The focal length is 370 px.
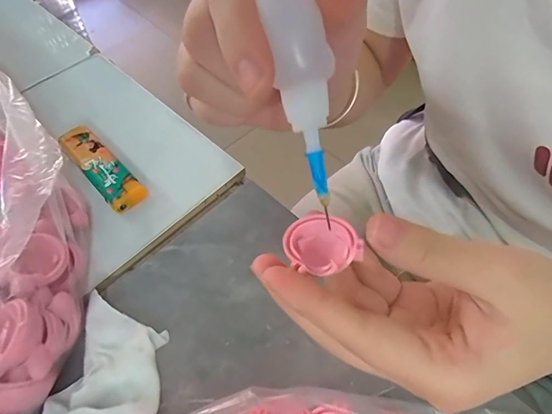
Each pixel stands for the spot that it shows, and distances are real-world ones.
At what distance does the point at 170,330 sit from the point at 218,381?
0.122 ft

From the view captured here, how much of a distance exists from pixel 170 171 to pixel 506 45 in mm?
221

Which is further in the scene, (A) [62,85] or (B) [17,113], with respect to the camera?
(A) [62,85]

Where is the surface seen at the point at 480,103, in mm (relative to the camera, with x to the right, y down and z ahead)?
(133, -67, 247)

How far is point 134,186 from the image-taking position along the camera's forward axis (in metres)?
0.237

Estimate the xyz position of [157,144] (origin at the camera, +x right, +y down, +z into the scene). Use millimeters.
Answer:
(-87, -46, 269)

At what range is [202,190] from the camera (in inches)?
9.77

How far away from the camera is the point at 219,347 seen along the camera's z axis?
195mm

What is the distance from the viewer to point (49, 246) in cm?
19.4

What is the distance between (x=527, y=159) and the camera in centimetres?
23.7

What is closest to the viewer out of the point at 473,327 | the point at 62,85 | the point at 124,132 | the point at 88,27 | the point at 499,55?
the point at 473,327

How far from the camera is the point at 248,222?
0.237 metres

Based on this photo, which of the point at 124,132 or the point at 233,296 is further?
the point at 124,132

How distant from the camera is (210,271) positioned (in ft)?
0.720

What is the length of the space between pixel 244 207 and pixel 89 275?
10.0 cm

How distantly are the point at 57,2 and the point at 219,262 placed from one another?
5.874ft

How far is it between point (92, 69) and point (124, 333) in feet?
0.775

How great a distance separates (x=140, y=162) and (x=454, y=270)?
0.676 feet

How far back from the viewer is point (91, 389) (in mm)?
174

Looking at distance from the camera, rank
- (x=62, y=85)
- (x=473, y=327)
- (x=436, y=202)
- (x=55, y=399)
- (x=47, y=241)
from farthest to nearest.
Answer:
(x=436, y=202) → (x=62, y=85) → (x=47, y=241) → (x=55, y=399) → (x=473, y=327)

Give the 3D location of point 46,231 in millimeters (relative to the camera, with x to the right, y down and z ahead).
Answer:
(-123, 13, 197)

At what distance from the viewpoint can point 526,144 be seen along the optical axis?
232mm

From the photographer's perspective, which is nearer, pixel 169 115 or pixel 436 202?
pixel 169 115
